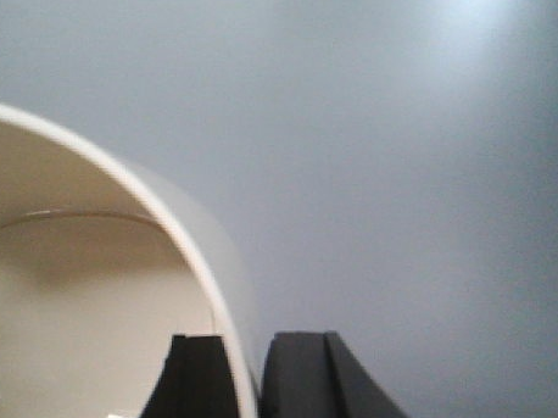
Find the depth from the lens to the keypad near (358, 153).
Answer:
not in view
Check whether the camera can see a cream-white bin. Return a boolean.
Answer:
true
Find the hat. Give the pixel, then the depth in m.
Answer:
not visible
